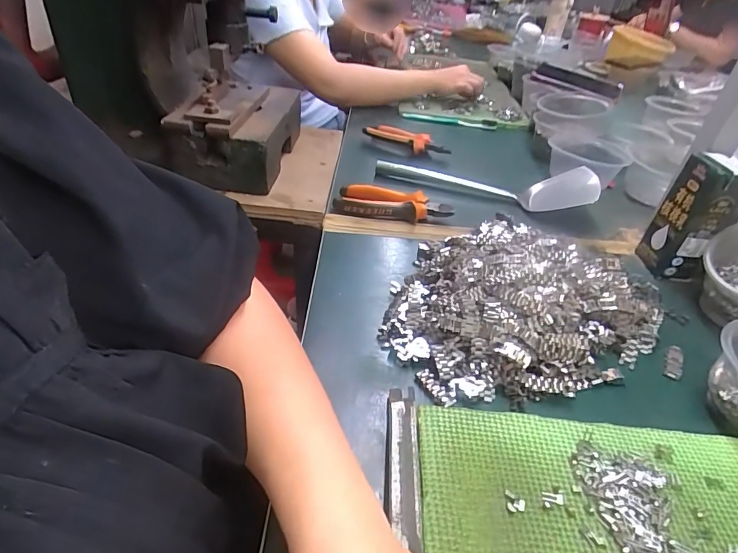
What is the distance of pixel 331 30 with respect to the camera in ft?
4.262

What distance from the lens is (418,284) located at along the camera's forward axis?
0.449 metres

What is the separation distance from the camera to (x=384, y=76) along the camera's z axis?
0.978 meters

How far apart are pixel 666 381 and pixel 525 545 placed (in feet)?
0.755

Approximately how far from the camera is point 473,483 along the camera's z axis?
0.296 meters

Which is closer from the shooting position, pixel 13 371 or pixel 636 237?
pixel 13 371

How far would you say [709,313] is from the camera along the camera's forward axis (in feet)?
1.573

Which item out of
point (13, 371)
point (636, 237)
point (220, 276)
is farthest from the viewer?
point (636, 237)

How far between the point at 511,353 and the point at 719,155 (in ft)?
1.184

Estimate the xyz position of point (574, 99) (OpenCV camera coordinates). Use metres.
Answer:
(0.382, -0.330, 0.825)

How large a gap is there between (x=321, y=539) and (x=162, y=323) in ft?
0.430

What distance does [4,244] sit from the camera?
0.532 feet

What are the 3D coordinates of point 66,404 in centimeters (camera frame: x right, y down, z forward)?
(-11.1, 4.7, 15.8)

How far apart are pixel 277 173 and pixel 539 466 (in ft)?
1.754

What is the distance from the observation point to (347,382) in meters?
0.364

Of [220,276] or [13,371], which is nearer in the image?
[13,371]

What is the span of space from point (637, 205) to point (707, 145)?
19.7 centimetres

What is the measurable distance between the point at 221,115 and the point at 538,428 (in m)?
0.524

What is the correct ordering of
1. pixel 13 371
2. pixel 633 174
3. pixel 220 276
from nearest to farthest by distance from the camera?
pixel 13 371 < pixel 220 276 < pixel 633 174

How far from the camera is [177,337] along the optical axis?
0.234 meters

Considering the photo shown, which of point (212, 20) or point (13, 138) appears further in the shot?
point (212, 20)

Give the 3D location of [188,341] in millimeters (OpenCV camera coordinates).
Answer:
(-100, 36, 239)

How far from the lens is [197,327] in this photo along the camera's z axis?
0.246m
